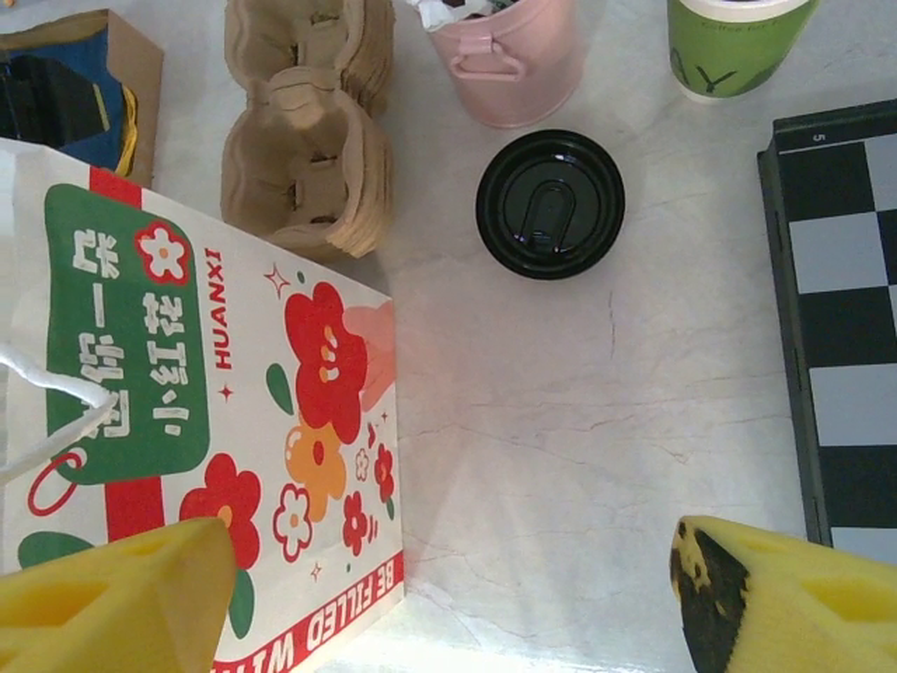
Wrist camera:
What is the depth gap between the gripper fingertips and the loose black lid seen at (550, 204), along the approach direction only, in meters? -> 0.286
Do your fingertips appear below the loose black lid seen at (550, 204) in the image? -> yes
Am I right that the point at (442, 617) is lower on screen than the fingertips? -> yes
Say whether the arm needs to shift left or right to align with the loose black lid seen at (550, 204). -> right
